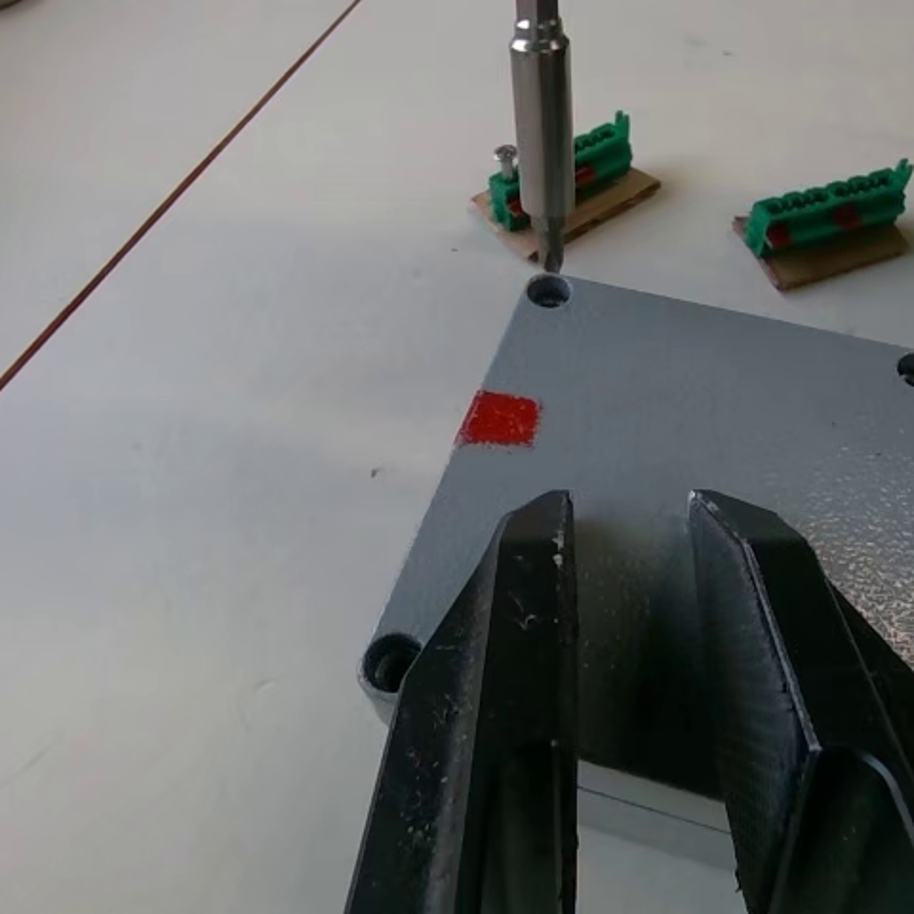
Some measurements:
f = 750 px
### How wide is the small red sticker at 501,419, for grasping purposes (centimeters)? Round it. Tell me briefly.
I'd say 1 cm.

